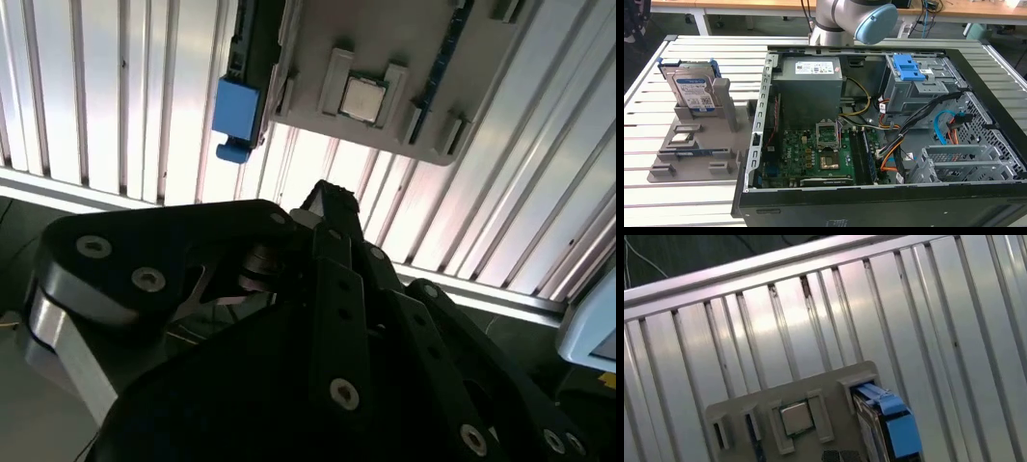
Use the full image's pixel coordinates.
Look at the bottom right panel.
### How wide is the processor chip at (798, 419), so I know how far to open the claw (mm)? Just the number.
31

### Please report the distance between the lens and the processor chip at (798, 419). [mm] Just the number.
357

